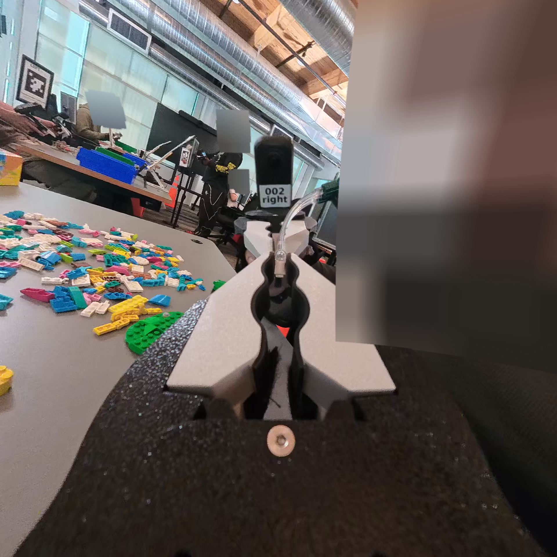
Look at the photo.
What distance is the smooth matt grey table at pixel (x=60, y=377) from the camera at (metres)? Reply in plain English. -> The camera's distance to the smooth matt grey table at pixel (x=60, y=377) comes out to 0.17m.
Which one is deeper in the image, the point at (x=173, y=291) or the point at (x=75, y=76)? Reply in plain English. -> Comparing the point at (x=75, y=76) with the point at (x=173, y=291), the object at greater depth is the point at (x=75, y=76).
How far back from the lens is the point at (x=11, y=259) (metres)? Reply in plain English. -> The z-distance from the camera to the point at (x=11, y=259) is 0.27m.
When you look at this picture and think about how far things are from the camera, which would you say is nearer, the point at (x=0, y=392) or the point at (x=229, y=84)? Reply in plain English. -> When the point at (x=0, y=392) and the point at (x=229, y=84) are compared by distance to the camera, the closer is the point at (x=0, y=392).
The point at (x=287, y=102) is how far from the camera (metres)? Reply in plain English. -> The point at (x=287, y=102) appears at a camera distance of 4.60m.
